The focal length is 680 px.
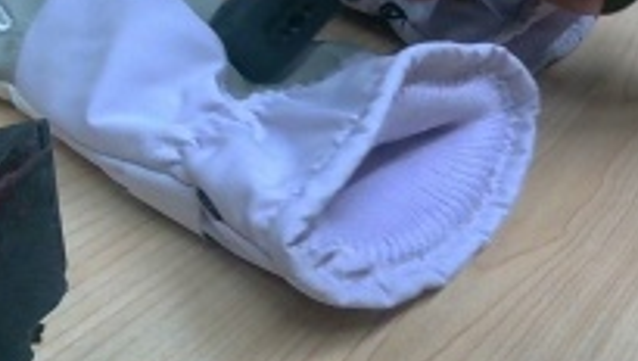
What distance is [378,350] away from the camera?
0.540 ft

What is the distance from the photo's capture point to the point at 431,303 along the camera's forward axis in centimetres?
17.8

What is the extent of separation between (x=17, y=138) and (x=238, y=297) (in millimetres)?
98

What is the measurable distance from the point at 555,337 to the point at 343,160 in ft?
0.234

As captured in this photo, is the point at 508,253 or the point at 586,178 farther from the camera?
the point at 586,178

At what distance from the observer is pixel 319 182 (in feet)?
0.494

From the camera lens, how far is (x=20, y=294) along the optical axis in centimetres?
8.4

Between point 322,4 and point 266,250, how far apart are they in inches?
3.46

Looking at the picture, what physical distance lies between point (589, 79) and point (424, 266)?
0.502ft

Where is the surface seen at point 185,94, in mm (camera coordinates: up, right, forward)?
(24, -38, 190)

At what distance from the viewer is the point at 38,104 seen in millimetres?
210

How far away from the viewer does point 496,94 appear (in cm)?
19.6

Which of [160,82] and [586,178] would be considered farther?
[586,178]

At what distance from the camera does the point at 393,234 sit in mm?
180

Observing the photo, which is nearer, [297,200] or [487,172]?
[297,200]

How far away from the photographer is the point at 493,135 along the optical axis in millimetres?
199

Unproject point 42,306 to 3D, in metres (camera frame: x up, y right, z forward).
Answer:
(-0.016, -0.036, 0.089)

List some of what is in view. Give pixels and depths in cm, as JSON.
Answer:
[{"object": "lavender glove", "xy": [129, 48], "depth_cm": 19.4}]
